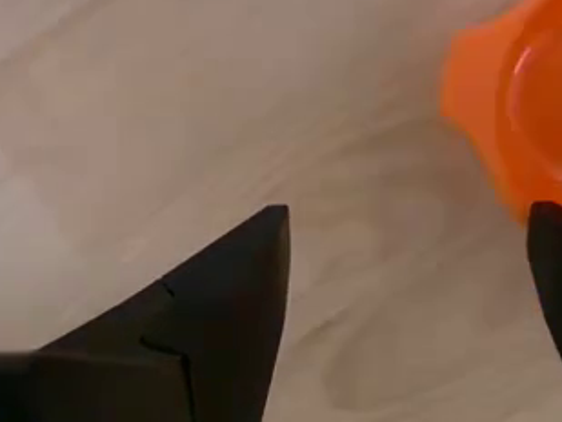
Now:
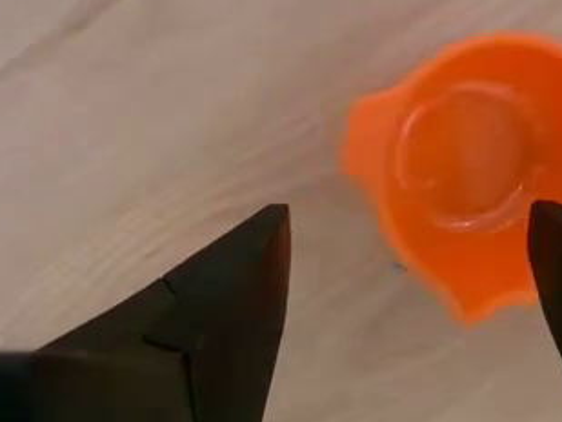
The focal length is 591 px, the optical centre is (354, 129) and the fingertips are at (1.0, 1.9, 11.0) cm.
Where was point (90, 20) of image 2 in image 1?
out of view
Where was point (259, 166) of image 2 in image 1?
[370, 102]
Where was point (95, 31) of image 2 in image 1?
out of view
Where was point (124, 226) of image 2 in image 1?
[229, 172]
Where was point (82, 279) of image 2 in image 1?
[192, 230]
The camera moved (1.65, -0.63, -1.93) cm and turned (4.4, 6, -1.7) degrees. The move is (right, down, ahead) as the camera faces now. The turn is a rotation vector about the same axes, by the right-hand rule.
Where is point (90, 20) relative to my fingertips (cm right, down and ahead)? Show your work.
Match in image 1: out of view, so can't triangulate
Depth ≈ 15.0 cm
Right of the camera = (x - centre x) · depth / focal length = (90 - 354) · 15.0 / 591 = -6.7 cm
Down from the camera = (y - centre y) · depth / focal length = (20 - 129) · 15.0 / 591 = -2.8 cm
Offset = (right, down, depth) - fingertips = (-6.7, -2.8, 15.0) - (1.0, 1.9, 11.0) = (-7.7, -4.7, 4.0) cm
Between the fingers? no
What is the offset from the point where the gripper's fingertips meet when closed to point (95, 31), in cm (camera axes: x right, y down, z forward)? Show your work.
Match in image 1: out of view, so can't triangulate
Depth ≈ 15.1 cm
Right of the camera = (x - centre x) · depth / focal length = (95 - 354) · 15.1 / 591 = -6.6 cm
Down from the camera = (y - centre y) · depth / focal length = (31 - 129) · 15.1 / 591 = -2.5 cm
Offset = (right, down, depth) - fingertips = (-6.6, -2.5, 15.1) - (1.0, 1.9, 11.0) = (-7.6, -4.4, 4.1) cm
Between the fingers? no
